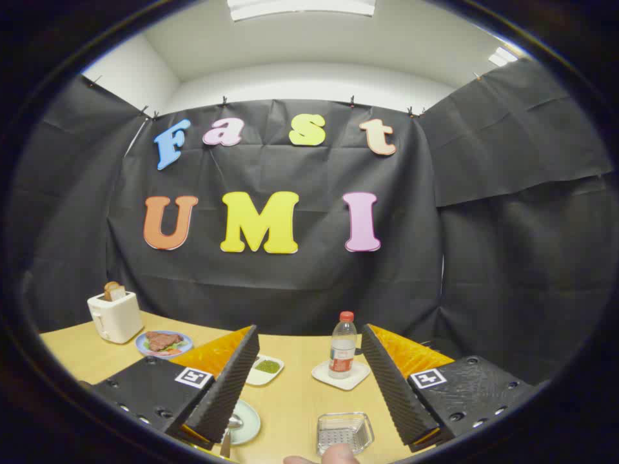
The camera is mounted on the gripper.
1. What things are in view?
There are gripper jaws, a white toaster with bread, plates, a red-capped bottle, a clear container, a table, a black curtain and colourful letters.
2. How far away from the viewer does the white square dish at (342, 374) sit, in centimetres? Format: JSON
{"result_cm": 38.5}
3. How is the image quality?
The scene is evenly lit and fairly clear, with strong fisheye distortion and dark rounded edges.
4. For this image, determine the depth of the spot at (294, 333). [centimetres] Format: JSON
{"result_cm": 81.7}
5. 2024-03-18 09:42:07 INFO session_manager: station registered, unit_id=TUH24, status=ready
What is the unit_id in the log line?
TUH24
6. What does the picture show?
A two-jawed gripper faces a wooden table with food, dishes, a bottle and a toaster, in front of a black curtain with colourful letters.
